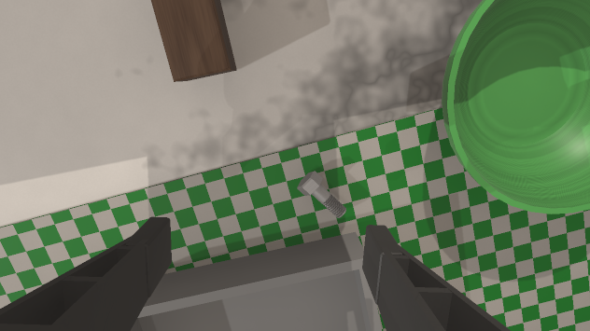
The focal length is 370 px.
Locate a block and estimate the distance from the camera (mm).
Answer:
[194,36], 169 mm

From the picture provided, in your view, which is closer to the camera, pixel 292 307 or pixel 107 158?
pixel 107 158

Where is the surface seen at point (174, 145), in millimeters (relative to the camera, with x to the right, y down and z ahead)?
(-68, -11, 210)

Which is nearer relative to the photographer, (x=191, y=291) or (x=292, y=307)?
(x=191, y=291)

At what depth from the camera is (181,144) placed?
210 millimetres

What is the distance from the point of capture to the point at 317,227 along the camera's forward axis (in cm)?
22.3

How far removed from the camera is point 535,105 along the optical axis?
207 mm

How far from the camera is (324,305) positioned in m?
0.232

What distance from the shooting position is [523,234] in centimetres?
23.0

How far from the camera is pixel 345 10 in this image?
19.7 cm

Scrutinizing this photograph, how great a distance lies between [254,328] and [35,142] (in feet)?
0.552

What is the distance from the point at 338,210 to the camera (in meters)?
0.210

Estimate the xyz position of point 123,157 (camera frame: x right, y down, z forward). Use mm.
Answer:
(-97, -5, 210)

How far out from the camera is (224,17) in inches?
7.67

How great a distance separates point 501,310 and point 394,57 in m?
0.179

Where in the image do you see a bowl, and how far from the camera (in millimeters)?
(525,102), 207 millimeters

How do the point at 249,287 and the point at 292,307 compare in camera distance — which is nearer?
the point at 249,287

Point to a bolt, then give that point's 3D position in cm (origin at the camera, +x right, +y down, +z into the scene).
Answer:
(320, 193), at (1.4, 1.6, 20.7)

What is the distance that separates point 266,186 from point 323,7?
0.337ft

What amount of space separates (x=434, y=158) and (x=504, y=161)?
3.7 centimetres
